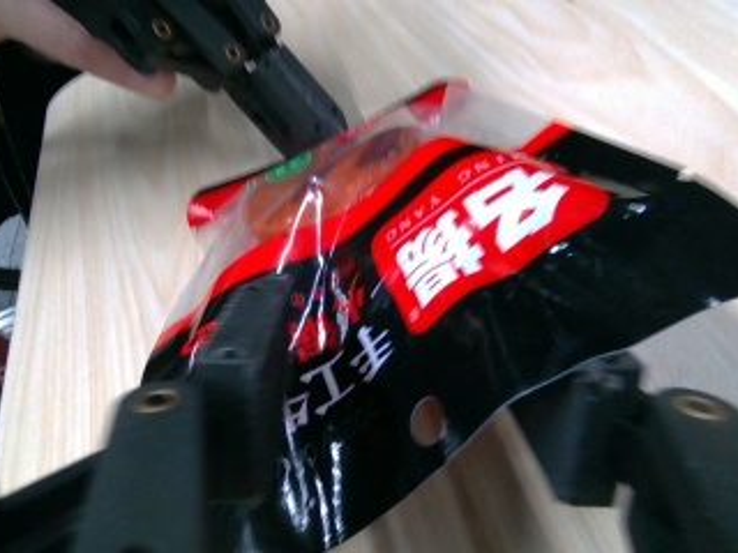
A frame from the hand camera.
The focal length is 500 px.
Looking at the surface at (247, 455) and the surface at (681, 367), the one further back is the surface at (681, 367).
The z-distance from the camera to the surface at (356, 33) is 24.7 centimetres.
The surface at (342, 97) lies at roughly 21.9 centimetres from the camera.
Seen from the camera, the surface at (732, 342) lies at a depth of 11.9 centimetres.
